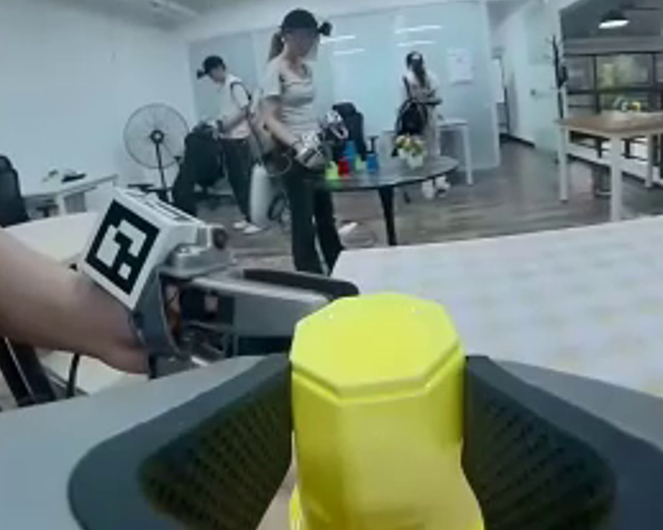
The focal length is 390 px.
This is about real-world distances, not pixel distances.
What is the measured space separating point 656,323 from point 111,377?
156.2 centimetres

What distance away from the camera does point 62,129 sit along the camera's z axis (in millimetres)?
3378

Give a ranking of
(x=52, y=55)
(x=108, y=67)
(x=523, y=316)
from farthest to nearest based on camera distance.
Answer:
(x=108, y=67) > (x=52, y=55) > (x=523, y=316)

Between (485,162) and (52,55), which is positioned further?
(485,162)

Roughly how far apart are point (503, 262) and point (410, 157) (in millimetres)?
1282

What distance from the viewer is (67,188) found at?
2.92m

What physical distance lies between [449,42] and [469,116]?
103.1cm

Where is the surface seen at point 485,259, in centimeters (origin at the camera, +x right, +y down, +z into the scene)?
(27.7, -0.2, 67.6)

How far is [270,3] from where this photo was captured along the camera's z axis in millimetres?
4410

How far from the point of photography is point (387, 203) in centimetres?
197.4

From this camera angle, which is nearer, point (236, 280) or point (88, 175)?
point (236, 280)

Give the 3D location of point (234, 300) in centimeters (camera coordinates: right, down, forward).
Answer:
(-6.3, 2.4, 25.7)

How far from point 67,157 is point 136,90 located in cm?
135.2

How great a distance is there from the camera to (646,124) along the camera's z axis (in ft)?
6.49

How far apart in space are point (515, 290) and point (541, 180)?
400.2 cm

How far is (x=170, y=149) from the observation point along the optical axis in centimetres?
443.3

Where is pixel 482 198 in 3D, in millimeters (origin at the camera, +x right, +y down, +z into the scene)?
(1510, -630, 3647)

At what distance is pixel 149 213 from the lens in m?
0.26

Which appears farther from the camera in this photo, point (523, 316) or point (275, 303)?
point (523, 316)

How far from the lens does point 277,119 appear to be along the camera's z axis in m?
1.77

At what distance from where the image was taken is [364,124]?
4891 mm

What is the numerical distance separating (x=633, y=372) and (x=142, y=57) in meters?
5.49

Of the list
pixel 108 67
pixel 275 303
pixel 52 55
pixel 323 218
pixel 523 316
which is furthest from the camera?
pixel 108 67
